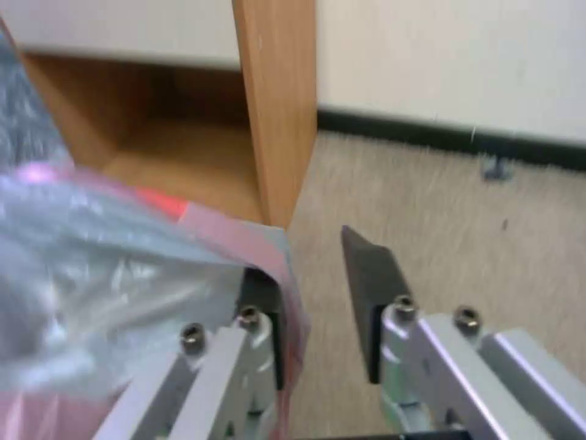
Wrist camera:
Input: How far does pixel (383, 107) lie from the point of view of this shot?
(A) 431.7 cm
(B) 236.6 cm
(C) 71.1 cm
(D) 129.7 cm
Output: C
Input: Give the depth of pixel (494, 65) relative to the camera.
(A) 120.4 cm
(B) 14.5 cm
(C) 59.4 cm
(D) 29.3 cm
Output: C
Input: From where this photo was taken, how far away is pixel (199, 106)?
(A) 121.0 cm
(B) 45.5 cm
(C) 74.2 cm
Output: C
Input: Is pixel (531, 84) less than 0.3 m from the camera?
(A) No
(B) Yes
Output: A
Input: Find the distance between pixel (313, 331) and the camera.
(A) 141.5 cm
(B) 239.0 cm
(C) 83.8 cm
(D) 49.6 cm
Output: D
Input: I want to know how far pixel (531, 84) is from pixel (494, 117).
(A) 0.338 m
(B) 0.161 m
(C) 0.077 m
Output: C
